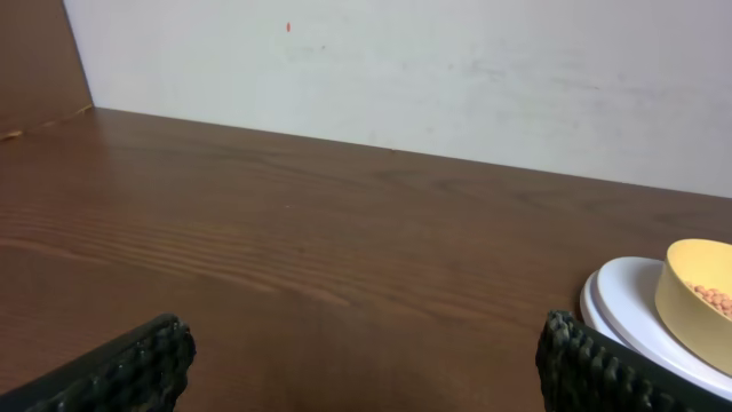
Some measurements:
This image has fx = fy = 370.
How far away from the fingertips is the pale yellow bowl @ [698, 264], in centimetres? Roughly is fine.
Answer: 36
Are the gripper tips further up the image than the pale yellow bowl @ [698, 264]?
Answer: no
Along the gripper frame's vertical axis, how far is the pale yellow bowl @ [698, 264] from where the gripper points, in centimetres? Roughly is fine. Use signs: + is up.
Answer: -11
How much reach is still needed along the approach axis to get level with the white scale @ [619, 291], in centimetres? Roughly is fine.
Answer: 18
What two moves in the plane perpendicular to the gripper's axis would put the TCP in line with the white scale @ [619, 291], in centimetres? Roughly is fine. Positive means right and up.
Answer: [21, -13]
